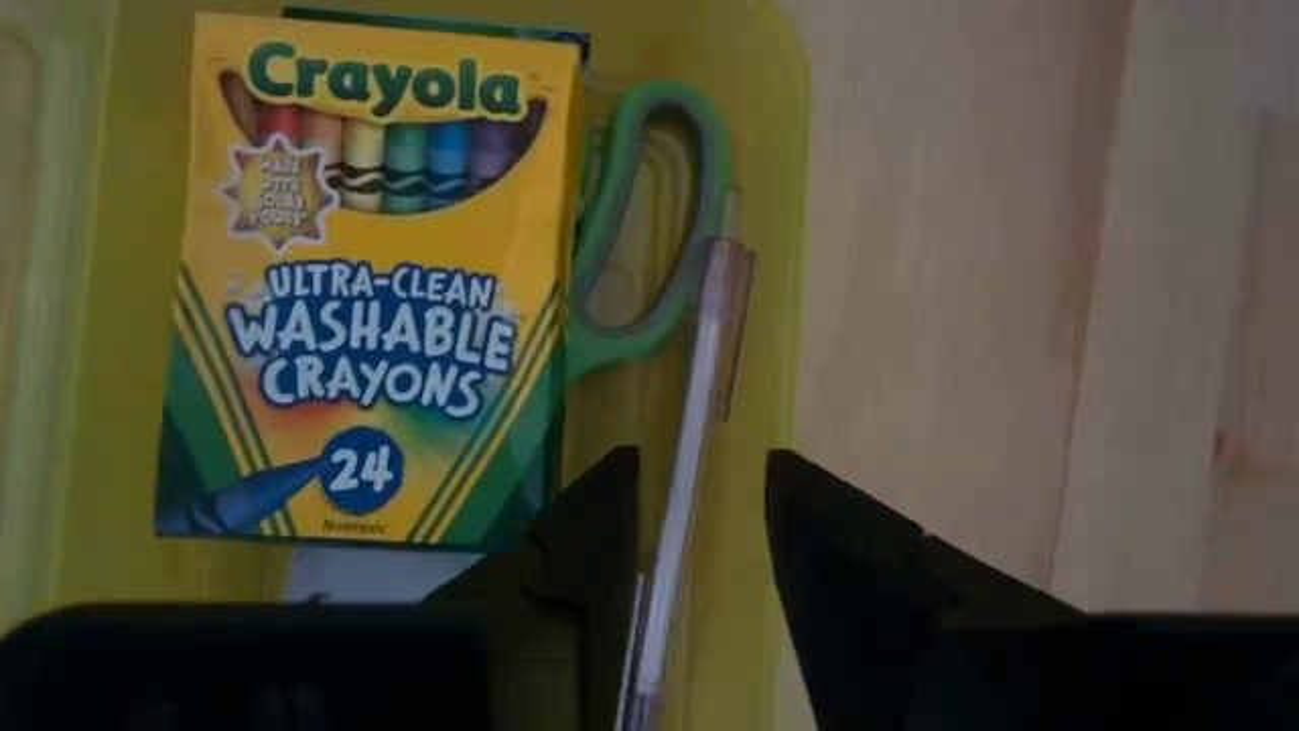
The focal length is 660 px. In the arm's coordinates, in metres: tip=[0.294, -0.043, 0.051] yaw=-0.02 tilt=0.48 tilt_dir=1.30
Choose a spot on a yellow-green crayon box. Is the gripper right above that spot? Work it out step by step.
Yellow-green crayon box: pixel (386, 149)
Going straight down, the gripper lands at: (673, 474)
Gap right in the picture ≈ -0.059 m
Gap up in the picture ≈ 0.063 m
Picture right, in the arm's axes = (cos(yaw), sin(yaw)) = (cos(-0.02), sin(-0.02)) = (1.000, -0.020)
Picture up, in the arm's axes = (-sin(yaw), cos(yaw)) = (0.020, 1.000)
Move = gap right × picture right + gap up × picture up = -0.059 × (1.000, -0.020) + 0.063 × (0.020, 1.000) = (-0.058, 0.064) m
Target = tip + move = (0.294, -0.043) + (-0.058, 0.064) = (0.236, 0.021) m
Distance to move = √((-0.058)² + 0.064²) = 0.086 m
Lined up (within 0.02 m)? 0.086 ≥ 0.02, so no
